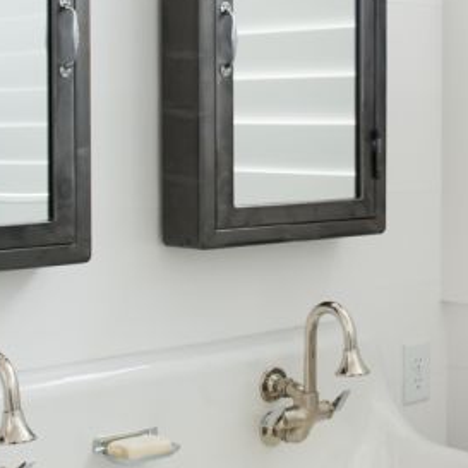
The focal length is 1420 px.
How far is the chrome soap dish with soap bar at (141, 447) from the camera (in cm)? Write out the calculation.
Edge pixels: (95, 454), (174, 441)
Real size: about 11.7 cm
Apparent size = sqrt((174 - 95)^2 + (454 - 441)^2) = 80 px
Distance = focal length * real size / apparent size = 1420 * 11.7 / 80 = 207.7 cm
